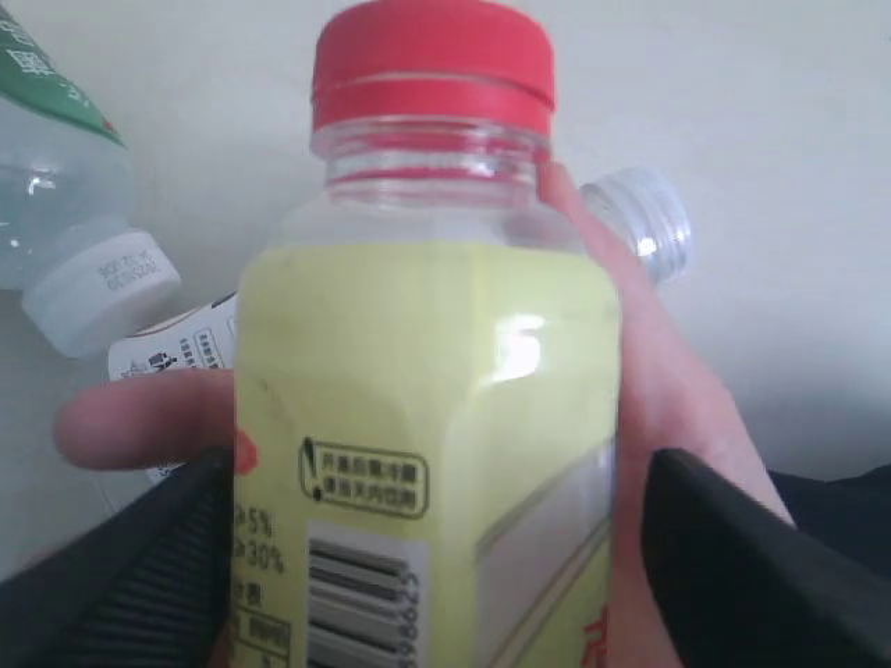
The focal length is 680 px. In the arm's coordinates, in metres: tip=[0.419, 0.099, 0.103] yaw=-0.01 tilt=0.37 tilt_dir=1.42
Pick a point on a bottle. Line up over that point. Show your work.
Bottle: at (428, 365)
Going straight down, the gripper lands at: (452, 500)
Gap right in the picture ≈ -0.006 m
Gap up in the picture ≈ 0.026 m
Picture right, in the arm's axes = (cos(yaw), sin(yaw)) = (cos(-0.01), sin(-0.01)) = (1.000, -0.010)
Picture up, in the arm's axes = (-sin(yaw), cos(yaw)) = (0.010, 1.000)
Move = gap right × picture right + gap up × picture up = -0.006 × (1.000, -0.010) + 0.026 × (0.010, 1.000) = (-0.006, 0.026) m
Target = tip + move = (0.419, 0.099) + (-0.006, 0.026) = (0.413, 0.125) m
Length of the move = √((-0.006)² + 0.026²) = 0.027 m
Already lined up (within 0.02 m)? 0.027 ≥ 0.02, so no
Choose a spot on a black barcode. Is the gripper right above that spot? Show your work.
Black barcode: at (366, 594)
Going straight down, the gripper lands at: (452, 500)
Gap right in the picture ≈ -0.013 m
Gap up in the picture ≈ -0.001 m
Picture right, in the arm's axes = (cos(yaw), sin(yaw)) = (cos(-0.01), sin(-0.01)) = (1.000, -0.010)
Picture up, in the arm's axes = (-sin(yaw), cos(yaw)) = (0.010, 1.000)
Move = gap right × picture right + gap up × picture up = -0.013 × (1.000, -0.010) + (-0.001) × (0.010, 1.000) = (-0.013, -0.001) m
Target = tip + move = (0.419, 0.099) + (-0.013, -0.001) = (0.406, 0.098) m
Length of the move = √((-0.013)² + (-0.001)²) = 0.013 m
Lined up (within 0.02 m)? 0.013 < 0.02, so yes
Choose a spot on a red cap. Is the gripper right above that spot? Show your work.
Red cap: at (460, 59)
Going straight down, the gripper lands at: (452, 500)
Gap right in the picture ≈ -0.003 m
Gap up in the picture ≈ 0.065 m
Picture right, in the arm's axes = (cos(yaw), sin(yaw)) = (cos(-0.01), sin(-0.01)) = (1.000, -0.010)
Picture up, in the arm's axes = (-sin(yaw), cos(yaw)) = (0.010, 1.000)
Move = gap right × picture right + gap up × picture up = -0.003 × (1.000, -0.010) + 0.065 × (0.010, 1.000) = (-0.002, 0.065) m
Target = tip + move = (0.419, 0.099) + (-0.002, 0.065) = (0.417, 0.164) m
Length of the move = √((-0.002)² + 0.065²) = 0.065 m
Lined up (within 0.02 m)? 0.065 ≥ 0.02, so no
